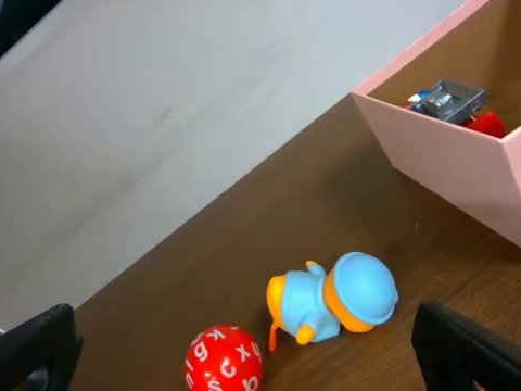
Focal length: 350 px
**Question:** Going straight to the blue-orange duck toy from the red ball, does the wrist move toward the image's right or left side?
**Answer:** right

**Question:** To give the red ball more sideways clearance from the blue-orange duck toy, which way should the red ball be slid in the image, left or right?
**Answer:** left

